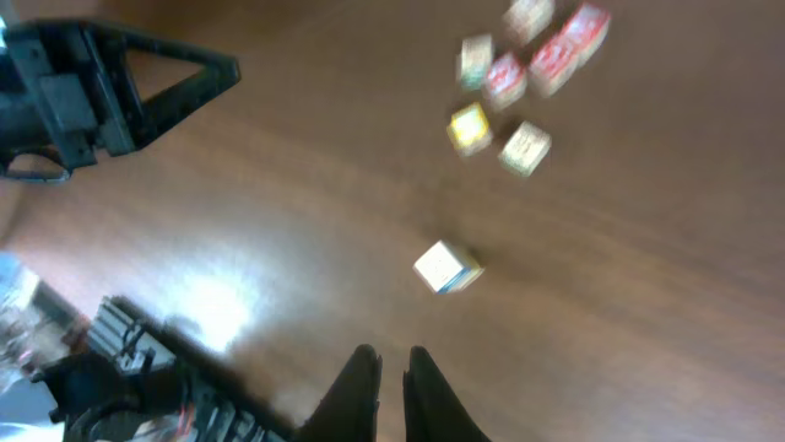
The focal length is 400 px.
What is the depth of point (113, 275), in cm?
63.0
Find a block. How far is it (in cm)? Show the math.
Position in the image: (448, 269)
Edges: (428, 250), (464, 286)
Apparent span = √((464 - 428)² + (286 - 250)²) = 51 px
Actual span ≈ 4.9 cm
Distance from the camera = focal length · actual span / apparent span = 400 · 4.9 / 51 = 38.4 cm
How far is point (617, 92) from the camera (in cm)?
34.5
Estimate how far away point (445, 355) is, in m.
0.39
